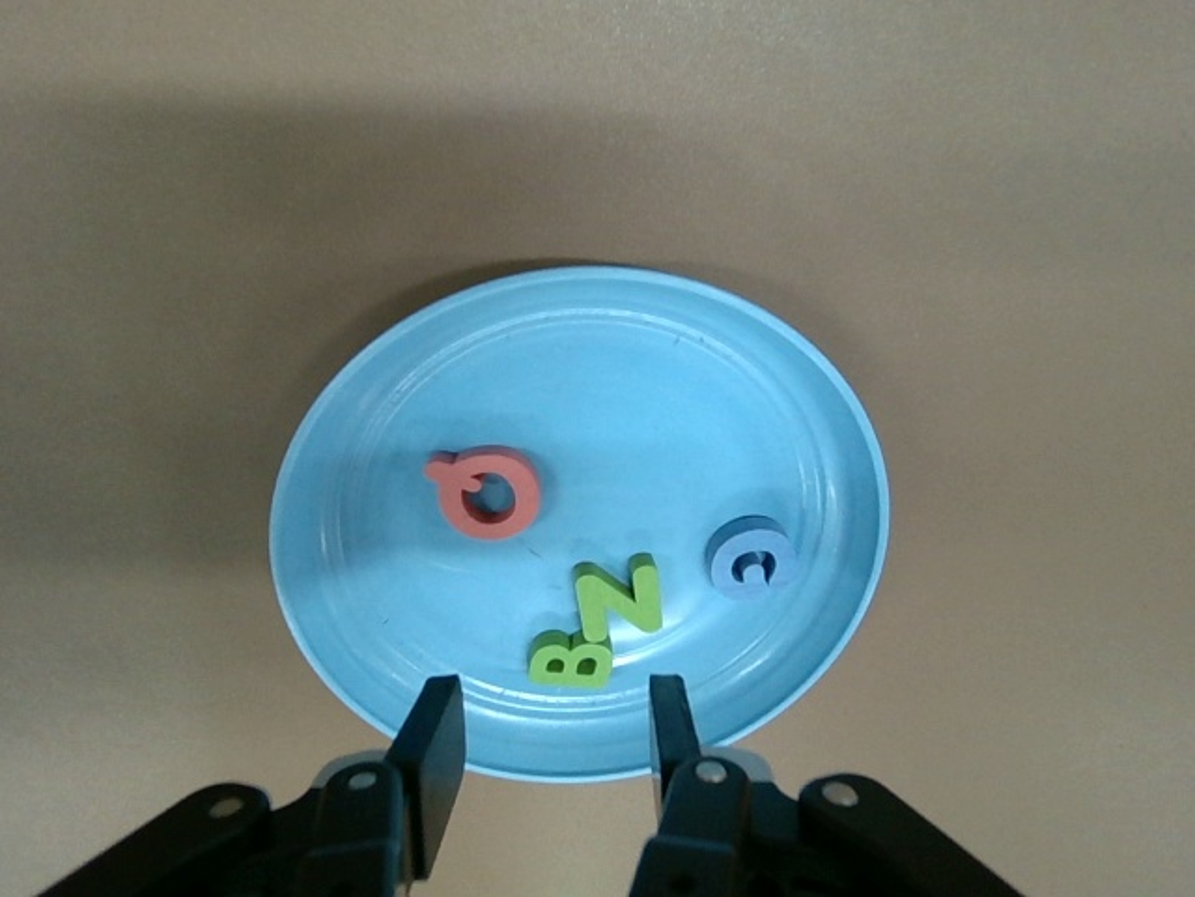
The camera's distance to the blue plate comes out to 23 cm.
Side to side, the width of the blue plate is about 19 cm.
